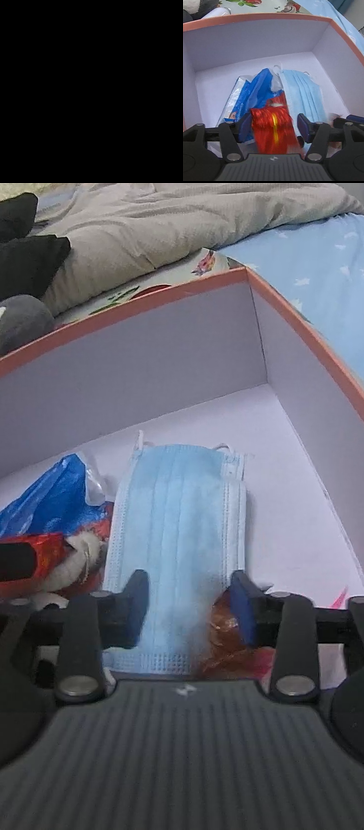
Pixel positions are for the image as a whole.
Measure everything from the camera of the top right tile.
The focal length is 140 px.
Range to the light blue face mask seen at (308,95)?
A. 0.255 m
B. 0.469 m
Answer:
A
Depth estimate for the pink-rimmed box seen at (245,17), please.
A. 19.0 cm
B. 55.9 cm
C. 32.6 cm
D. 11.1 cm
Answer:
A
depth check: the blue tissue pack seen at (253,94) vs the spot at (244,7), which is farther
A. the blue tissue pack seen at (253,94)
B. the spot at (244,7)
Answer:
B
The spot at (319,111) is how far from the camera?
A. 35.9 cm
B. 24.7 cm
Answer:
B
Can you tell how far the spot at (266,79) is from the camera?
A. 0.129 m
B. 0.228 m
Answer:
B
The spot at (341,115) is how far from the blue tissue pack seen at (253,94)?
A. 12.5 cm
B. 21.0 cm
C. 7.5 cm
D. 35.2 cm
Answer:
B
